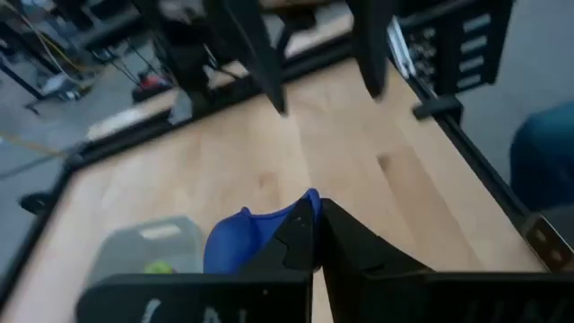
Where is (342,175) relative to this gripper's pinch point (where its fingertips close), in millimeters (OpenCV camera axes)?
(60, -5, 277)

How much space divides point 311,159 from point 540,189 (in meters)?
0.45

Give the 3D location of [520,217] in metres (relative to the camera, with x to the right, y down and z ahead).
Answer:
(0.223, 0.051, 0.278)

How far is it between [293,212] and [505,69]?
1.76m

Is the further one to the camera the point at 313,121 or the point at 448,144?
the point at 313,121

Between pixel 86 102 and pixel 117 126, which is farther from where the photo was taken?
pixel 86 102

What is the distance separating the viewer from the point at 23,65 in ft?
13.15

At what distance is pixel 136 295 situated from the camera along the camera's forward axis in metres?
0.04

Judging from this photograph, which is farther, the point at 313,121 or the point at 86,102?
the point at 86,102

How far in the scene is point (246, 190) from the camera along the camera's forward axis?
0.43 metres

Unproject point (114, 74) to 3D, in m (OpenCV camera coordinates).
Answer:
(-2.316, -1.187, 3.807)

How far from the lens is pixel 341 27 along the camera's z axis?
0.61m

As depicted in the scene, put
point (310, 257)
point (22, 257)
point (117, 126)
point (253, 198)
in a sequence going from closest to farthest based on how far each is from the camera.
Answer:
point (310, 257) → point (253, 198) → point (22, 257) → point (117, 126)

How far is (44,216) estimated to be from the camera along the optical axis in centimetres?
57.9

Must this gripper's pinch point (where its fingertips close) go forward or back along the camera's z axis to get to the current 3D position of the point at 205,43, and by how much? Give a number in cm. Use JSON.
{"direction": "forward", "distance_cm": 8.8}

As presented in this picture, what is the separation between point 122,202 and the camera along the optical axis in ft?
1.73

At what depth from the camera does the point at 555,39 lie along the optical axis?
4.641 ft

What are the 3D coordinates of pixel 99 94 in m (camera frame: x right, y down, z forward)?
(-2.357, -0.867, 3.562)

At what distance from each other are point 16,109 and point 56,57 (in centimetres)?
122.1

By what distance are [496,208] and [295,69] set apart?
1.333 feet

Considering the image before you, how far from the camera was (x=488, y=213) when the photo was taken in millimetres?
291

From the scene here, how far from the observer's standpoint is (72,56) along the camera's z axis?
4.11 m

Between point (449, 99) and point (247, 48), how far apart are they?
13.60 inches

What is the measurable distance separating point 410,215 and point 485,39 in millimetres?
425

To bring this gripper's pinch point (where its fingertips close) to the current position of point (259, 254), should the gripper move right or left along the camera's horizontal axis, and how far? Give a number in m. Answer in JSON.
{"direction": "left", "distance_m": 0.017}

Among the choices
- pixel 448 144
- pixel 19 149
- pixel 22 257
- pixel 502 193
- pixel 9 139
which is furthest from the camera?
pixel 9 139

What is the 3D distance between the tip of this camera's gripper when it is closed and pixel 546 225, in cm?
22.6
